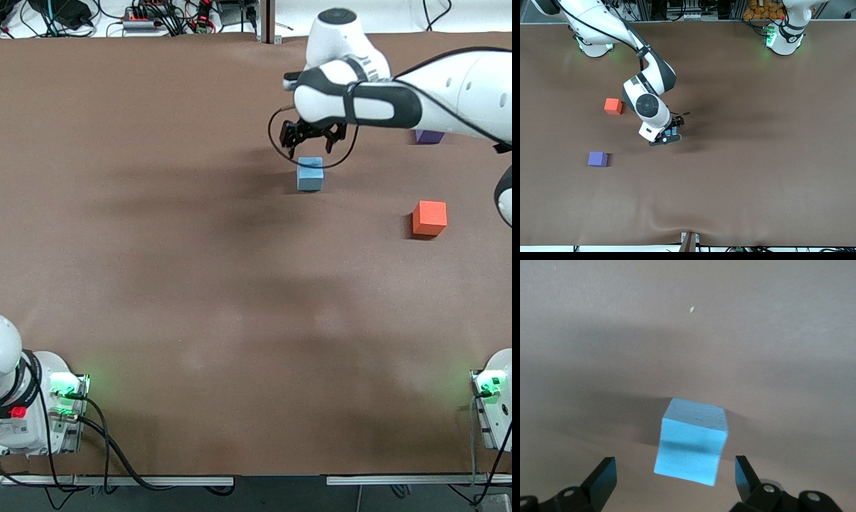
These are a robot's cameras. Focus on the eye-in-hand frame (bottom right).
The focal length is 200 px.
| depth to the spot at pixel <814, 365> | 21.5 cm |
| distance to the small sky-blue matte cube seen at <691, 441> minus distance to the spot at pixel <577, 494> | 7.6 cm |
| camera depth of the spot at pixel <845, 331> | 20.3 cm |
